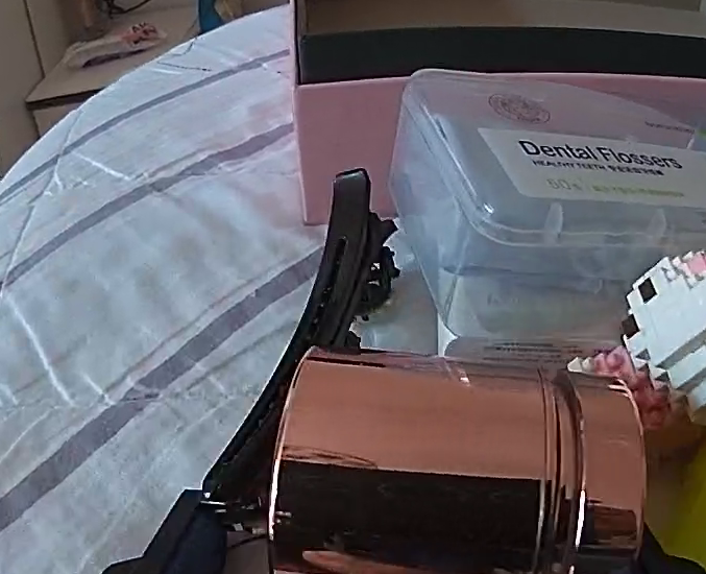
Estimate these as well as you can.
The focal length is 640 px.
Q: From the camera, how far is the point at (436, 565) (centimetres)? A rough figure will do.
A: 8 cm.
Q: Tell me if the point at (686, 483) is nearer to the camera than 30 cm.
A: Yes.
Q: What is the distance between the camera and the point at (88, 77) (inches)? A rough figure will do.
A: 41 in.
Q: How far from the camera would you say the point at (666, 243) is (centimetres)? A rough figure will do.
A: 11 cm.
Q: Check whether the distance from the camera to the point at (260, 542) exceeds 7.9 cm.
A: Yes.
